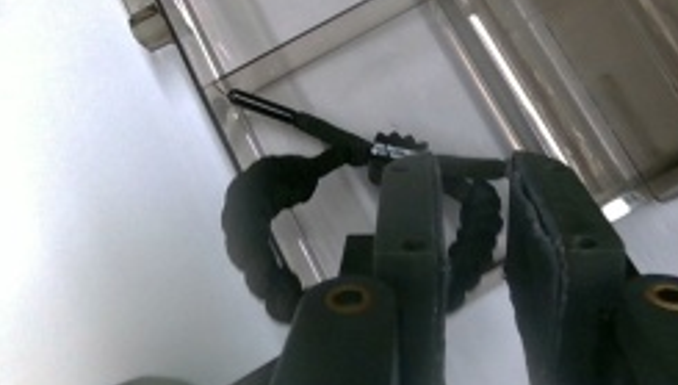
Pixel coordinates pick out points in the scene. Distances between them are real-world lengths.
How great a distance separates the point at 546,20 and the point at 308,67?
6.9 centimetres

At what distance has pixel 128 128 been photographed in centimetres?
17.8

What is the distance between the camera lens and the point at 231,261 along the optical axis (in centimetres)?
16.7

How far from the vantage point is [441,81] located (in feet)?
0.55

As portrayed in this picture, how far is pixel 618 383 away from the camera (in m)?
0.07

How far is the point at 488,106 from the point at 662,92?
4.8cm

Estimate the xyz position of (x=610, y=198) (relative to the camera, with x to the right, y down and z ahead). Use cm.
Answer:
(7.3, 0.2, 15.4)

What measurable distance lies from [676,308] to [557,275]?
0.048 ft

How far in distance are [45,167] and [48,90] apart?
0.02 m

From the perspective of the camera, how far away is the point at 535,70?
162 millimetres

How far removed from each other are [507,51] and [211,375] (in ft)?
0.39

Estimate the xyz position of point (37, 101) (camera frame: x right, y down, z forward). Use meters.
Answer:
(-0.085, -0.027, 0.183)

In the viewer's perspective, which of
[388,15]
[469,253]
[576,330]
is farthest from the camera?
[388,15]

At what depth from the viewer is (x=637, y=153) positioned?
0.501 feet

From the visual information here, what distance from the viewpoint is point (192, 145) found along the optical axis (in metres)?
0.17

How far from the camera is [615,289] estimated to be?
0.07 metres

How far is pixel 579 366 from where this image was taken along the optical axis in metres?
0.07

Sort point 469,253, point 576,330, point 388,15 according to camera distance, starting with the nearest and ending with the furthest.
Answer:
point 576,330
point 469,253
point 388,15

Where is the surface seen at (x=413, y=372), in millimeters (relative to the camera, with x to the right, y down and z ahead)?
(9, 22, 74)

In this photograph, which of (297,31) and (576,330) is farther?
(297,31)

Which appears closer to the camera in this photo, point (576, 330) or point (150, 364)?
point (576, 330)

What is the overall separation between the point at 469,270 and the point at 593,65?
0.220 feet

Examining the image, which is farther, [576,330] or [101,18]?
[101,18]
